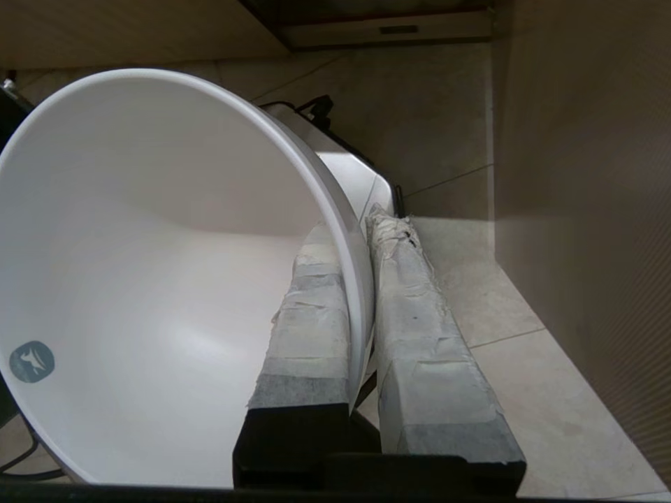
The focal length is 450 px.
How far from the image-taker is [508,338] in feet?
2.77

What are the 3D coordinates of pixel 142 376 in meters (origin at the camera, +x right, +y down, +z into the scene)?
(-0.093, 0.060, 0.212)

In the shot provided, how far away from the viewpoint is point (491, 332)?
0.86 metres

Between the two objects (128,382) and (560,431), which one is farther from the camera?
(560,431)

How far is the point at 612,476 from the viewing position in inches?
30.71

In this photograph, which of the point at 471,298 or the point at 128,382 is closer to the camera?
the point at 128,382

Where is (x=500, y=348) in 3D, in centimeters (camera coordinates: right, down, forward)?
(30.7, 18.2, 84.9)

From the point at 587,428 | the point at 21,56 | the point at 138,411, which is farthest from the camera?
the point at 21,56

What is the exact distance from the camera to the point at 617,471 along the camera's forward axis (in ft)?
2.55

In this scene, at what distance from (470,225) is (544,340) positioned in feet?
0.81

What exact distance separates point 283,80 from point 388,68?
0.23 meters

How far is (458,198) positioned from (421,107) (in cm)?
19.6

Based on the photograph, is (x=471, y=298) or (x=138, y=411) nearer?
(x=138, y=411)

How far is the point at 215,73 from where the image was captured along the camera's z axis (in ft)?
3.34

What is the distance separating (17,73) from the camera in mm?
1188

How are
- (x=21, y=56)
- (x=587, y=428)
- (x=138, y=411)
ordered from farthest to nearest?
(x=21, y=56), (x=587, y=428), (x=138, y=411)

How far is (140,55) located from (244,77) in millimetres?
237

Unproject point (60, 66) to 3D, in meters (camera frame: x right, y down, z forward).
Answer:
(-0.697, -0.470, 1.113)

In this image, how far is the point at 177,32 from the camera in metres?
0.85

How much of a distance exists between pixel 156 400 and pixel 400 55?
0.87 metres

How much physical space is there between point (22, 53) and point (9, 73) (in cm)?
19.7

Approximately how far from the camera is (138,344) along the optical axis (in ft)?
0.71

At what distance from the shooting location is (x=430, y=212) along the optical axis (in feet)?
2.95
